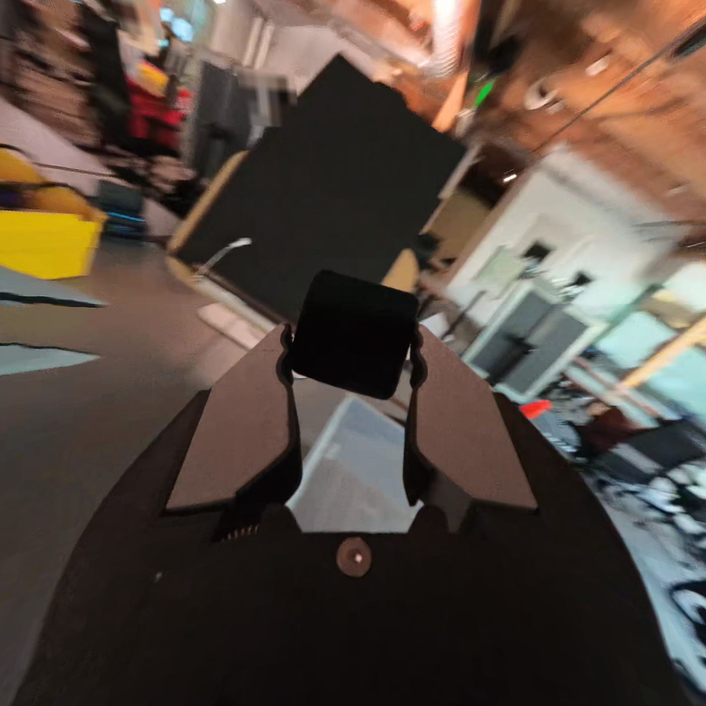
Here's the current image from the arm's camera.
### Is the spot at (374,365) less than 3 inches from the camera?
nope

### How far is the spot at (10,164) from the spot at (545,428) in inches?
about 165.8 inches

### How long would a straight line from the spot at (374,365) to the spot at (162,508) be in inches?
about 3.5 inches

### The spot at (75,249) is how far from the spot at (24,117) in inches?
about 29.1 inches

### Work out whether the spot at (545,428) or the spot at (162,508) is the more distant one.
the spot at (545,428)

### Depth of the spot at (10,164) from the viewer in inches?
about 16.3 inches

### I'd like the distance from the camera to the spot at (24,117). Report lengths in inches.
about 29.9 inches

